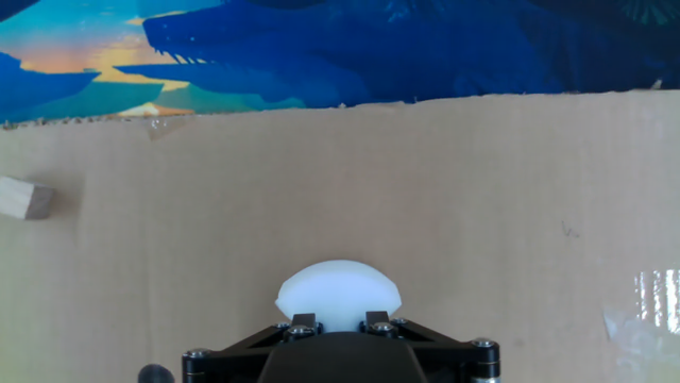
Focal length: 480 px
* **depth to point (358, 140) (centimetres):** 28.7
* **3D dist point (163, 63) to point (604, 198) (centimetres):** 27.6
* **point (604, 198) camera range (centimetres):** 28.7
* **point (358, 140) to point (264, 263) dist (centimetres):** 9.2
* **point (264, 263) depth (centimetres):** 28.5
* **Euclidean distance point (662, 249) to point (564, 92) (centimetres):** 11.1
* **lens-to-point (462, 163) distance (centimetres):** 28.7
